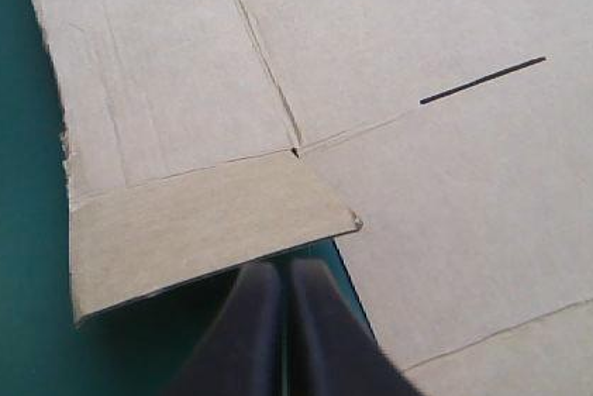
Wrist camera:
Report fingertip-to-slit seen at (441, 95) range. Give it in centimetres. Roughly is fine.
21 cm
